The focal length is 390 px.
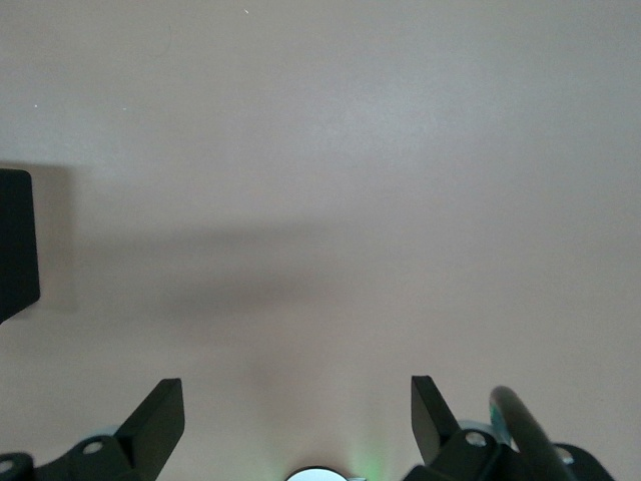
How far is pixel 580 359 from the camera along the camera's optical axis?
26.36 inches

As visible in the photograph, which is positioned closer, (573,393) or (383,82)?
(383,82)

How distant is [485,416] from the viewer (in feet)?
2.28

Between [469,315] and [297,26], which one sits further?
[469,315]

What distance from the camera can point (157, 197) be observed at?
2.080 ft

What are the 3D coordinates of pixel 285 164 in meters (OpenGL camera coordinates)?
(-0.059, 0.123, -0.619)

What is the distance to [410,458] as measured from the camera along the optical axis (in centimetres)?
71.7

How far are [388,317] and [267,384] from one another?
24.7 cm

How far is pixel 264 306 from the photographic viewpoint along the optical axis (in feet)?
2.18

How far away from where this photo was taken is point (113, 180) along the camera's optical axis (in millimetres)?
630

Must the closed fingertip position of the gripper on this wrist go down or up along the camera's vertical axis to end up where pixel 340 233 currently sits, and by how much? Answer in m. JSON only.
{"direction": "up", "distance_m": 0.073}

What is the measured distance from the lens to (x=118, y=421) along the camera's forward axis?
71.7cm

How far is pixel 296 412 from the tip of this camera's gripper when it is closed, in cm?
59.6

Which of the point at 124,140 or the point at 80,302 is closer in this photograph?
the point at 124,140

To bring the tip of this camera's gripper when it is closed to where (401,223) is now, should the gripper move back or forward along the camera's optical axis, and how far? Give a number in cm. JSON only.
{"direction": "forward", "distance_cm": 46.9}

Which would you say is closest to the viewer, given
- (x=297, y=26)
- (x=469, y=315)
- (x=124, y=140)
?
(x=297, y=26)

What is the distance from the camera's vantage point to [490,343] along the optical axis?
2.192ft

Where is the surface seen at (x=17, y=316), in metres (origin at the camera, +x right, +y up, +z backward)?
(-0.540, -0.131, -0.679)

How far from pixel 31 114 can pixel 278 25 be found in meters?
0.42

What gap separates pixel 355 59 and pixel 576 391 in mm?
681

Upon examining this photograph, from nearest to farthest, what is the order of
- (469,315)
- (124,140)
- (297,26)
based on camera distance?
1. (297,26)
2. (124,140)
3. (469,315)

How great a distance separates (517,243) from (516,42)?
30.8cm

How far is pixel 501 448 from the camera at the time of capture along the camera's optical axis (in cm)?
10.1

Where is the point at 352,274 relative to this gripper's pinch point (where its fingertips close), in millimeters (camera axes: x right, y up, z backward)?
(59, 6, -487)

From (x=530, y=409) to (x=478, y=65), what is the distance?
595 mm

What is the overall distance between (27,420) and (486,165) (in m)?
0.94

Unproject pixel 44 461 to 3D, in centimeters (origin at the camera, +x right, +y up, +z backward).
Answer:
(-53.3, -42.0, -73.7)
